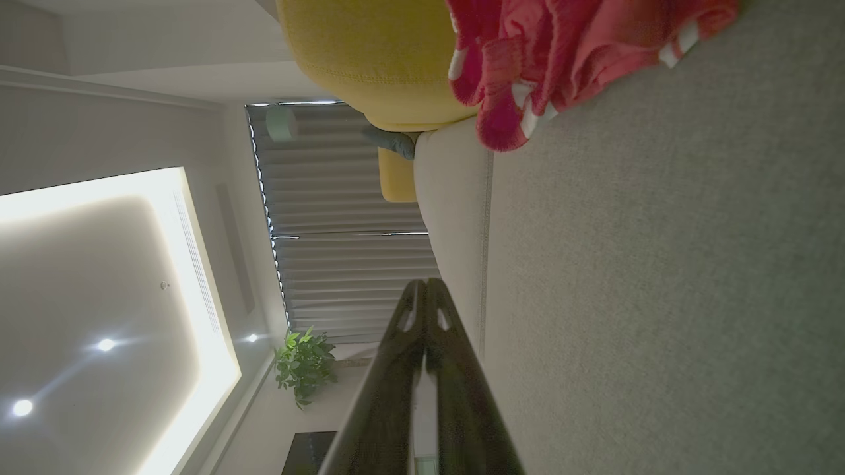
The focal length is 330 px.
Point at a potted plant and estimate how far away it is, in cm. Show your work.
Location: (303, 363)
Opposite edges: (278, 384), (327, 343)
Apparent size = √((327 − 278)² + (384 − 343)²) = 64 px
True size ≈ 69.3 cm
Depth = focal length × true size / apparent size = 330 × 69.3 / 64 = 357.3 cm
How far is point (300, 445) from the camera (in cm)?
293.0
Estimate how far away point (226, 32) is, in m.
1.538
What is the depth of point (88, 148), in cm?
190.8
